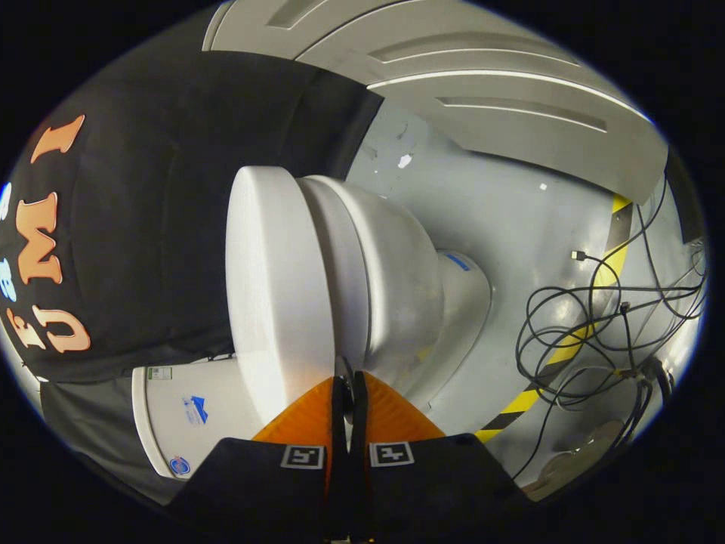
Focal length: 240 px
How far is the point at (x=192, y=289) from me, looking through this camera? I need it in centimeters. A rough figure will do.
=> ~95cm
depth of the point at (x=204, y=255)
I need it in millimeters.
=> ~911mm
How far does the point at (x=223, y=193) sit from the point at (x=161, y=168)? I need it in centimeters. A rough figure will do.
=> ~31cm
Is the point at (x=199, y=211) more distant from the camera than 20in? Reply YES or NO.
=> YES
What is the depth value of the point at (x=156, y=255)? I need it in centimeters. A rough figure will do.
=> ~73cm
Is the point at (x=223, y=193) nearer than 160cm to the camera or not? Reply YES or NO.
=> YES
